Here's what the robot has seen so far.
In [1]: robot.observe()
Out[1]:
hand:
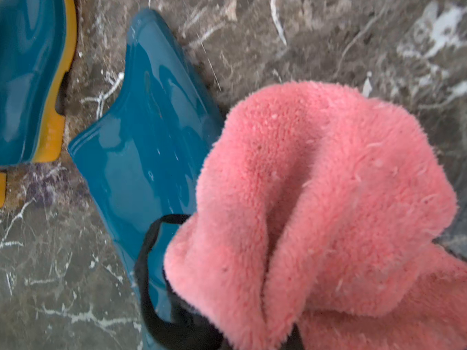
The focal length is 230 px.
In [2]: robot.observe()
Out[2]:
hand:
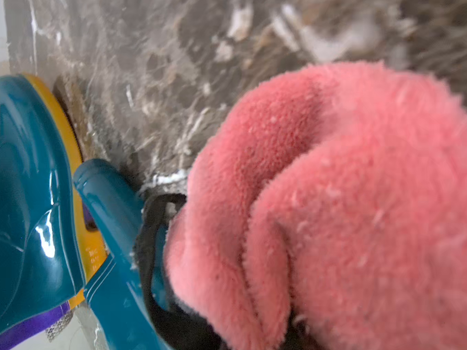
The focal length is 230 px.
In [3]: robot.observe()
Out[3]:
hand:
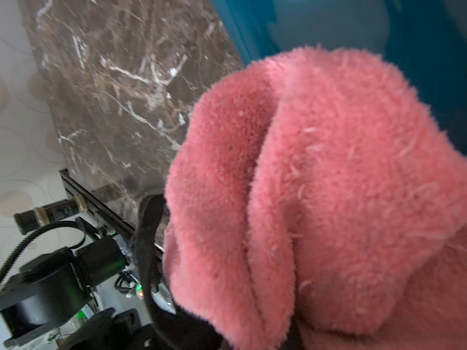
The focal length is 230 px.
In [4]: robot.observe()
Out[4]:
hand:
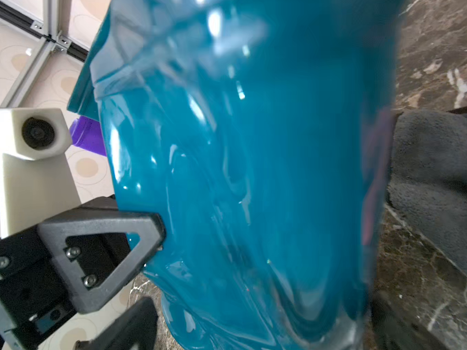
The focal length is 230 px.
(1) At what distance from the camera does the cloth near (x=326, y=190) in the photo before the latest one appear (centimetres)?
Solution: 6.6 cm
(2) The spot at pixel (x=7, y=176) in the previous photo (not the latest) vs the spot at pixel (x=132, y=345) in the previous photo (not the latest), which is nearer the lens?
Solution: the spot at pixel (x=132, y=345) in the previous photo (not the latest)
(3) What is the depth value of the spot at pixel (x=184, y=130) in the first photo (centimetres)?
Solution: 19.9 cm
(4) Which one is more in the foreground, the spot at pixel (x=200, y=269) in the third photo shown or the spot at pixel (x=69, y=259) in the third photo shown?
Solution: the spot at pixel (x=200, y=269) in the third photo shown
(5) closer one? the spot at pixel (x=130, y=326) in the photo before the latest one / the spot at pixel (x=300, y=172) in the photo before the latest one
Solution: the spot at pixel (x=300, y=172) in the photo before the latest one
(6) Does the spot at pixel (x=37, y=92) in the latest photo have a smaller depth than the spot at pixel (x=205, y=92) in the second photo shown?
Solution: no
